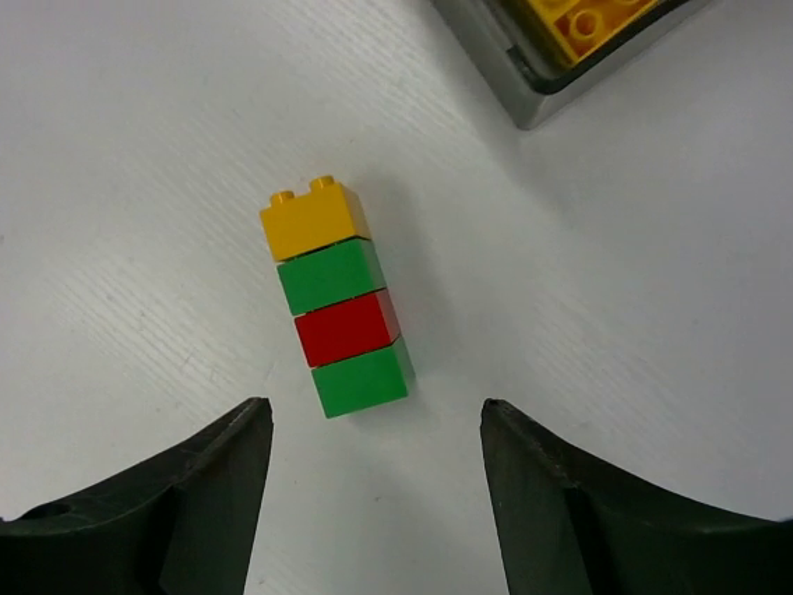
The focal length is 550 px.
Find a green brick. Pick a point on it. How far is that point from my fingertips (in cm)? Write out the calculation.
Where the fingertips would meet: at (373, 410), depth ≈ 14.9 cm
Green brick: at (330, 275), depth ≈ 19.5 cm
Ahead = object depth − fingertip depth = 19.5 − 14.9 = 4.6 cm
Right of the fingertips ≈ -1.5 cm
Down from the fingertips ≈ -4.1 cm
Straight-line distance = √(ahead² + right² + down²) = √(4.6² + (-1.5)² + (-4.1)²) = 6.3 cm
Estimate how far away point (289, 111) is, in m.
0.221
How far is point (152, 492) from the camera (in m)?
0.084
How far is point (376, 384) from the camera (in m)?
0.198
